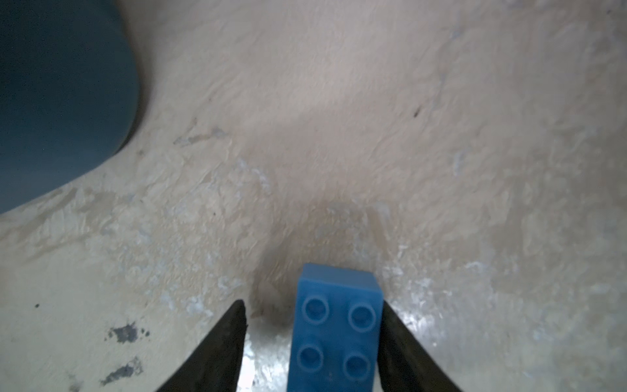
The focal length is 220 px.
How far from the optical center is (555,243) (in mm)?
92

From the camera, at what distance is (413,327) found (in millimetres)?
96

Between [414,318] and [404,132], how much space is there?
7.6 cm

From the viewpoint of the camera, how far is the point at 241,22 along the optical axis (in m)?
0.104

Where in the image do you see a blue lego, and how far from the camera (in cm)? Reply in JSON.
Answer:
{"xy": [335, 335], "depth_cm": 7.7}

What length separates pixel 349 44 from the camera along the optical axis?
0.329 ft

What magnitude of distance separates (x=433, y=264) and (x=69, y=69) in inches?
5.81

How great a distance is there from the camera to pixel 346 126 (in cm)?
10.0

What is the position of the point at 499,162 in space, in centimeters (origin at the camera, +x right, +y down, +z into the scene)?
(8.1, -1.2, 9.4)

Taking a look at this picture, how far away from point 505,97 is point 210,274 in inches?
5.96

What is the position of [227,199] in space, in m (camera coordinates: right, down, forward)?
(-0.039, 0.003, 0.105)

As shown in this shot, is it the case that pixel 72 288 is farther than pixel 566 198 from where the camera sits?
Yes

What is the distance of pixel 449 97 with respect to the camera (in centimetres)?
9.6

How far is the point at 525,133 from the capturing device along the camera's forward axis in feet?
0.305

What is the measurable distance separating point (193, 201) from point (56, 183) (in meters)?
0.059

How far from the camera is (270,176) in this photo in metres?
0.103
